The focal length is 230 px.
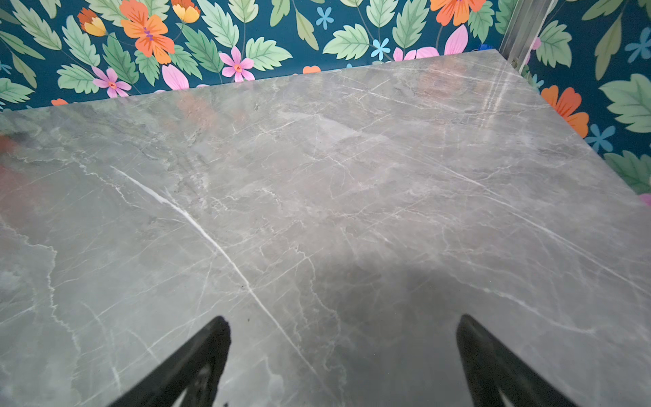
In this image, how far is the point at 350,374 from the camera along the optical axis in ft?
0.464

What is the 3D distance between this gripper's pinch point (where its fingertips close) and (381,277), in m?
0.088

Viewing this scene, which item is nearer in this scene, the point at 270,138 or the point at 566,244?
the point at 566,244

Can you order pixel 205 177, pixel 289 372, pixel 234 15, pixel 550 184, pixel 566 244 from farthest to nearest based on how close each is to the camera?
pixel 234 15, pixel 205 177, pixel 550 184, pixel 566 244, pixel 289 372

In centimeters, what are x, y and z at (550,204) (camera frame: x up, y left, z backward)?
(-0.4, -19.0, -19.7)

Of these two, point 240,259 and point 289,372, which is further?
point 240,259

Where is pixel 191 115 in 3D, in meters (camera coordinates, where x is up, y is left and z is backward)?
(0.124, 0.219, -0.355)

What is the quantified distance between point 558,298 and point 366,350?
5.26 inches

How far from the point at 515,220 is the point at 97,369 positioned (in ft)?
1.093

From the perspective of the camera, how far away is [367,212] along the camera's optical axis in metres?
0.211

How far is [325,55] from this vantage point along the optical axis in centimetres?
39.3

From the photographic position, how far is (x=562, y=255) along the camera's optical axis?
0.171 m

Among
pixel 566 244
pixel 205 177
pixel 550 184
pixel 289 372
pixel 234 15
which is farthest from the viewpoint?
pixel 234 15

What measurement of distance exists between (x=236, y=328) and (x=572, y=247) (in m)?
0.257

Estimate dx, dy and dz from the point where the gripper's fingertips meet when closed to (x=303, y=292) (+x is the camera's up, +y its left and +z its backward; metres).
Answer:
(-0.015, 0.022, -0.079)

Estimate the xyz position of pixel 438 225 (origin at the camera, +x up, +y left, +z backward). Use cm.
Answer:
(-2.0, -9.2, -19.6)

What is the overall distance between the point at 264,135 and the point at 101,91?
403mm

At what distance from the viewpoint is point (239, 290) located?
181 millimetres

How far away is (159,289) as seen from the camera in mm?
189

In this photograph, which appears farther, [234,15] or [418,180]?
[234,15]

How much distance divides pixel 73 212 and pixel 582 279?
0.477 metres

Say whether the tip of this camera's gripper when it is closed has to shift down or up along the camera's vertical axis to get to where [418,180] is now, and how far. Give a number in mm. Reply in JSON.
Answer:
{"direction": "up", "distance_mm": 68}

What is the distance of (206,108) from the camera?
1.192ft

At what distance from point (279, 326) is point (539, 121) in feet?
1.119

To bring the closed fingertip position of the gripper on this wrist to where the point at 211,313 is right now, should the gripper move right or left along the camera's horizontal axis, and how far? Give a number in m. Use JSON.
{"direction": "left", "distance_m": 0.091}

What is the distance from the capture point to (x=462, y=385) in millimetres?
133

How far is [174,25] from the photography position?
1.218 feet
